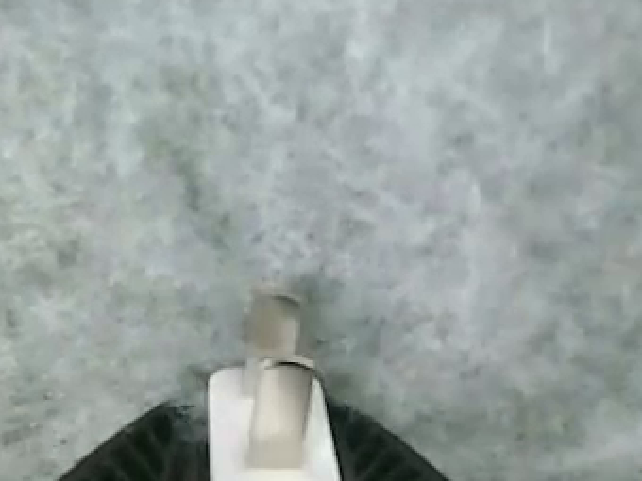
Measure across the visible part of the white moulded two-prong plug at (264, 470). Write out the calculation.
Real span ≈ 1.6 cm
Edges: (211, 478), (336, 461)
Span in the image = √((336 - 211)² + (478 - 461)²) = 126 px
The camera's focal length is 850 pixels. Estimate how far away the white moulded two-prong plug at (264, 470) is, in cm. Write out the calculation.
Depth = focal length · real span / span in the image = 850 · 1.6 / 126 = 10.8 cm
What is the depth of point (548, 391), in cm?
12.0
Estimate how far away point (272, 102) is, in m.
0.101
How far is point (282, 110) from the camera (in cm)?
10.2
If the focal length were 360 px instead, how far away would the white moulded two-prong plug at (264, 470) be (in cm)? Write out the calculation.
Depth = focal length · real span / span in the image = 360 · 1.6 / 126 = 4.6 cm
